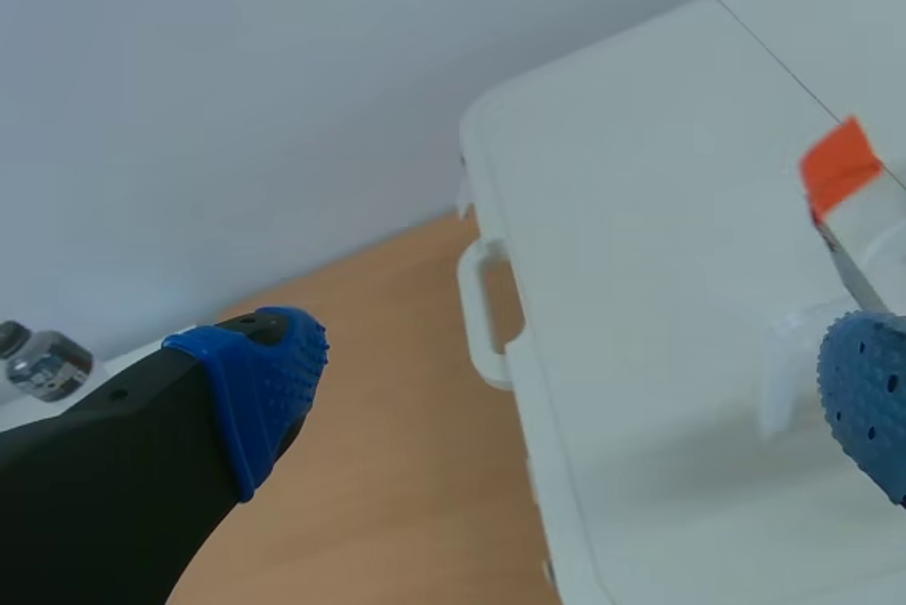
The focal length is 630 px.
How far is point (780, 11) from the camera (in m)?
0.525
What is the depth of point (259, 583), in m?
0.618
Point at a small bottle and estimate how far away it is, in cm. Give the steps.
Position in the image: (48, 366)
Edges: (26, 393), (54, 330)
Apparent size = √((54 - 26)² + (393 - 330)²) = 69 px
Actual size ≈ 7.1 cm
Distance from the camera = focal length · actual size / apparent size = 630 · 7.1 / 69 = 64.8 cm
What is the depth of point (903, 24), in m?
0.464
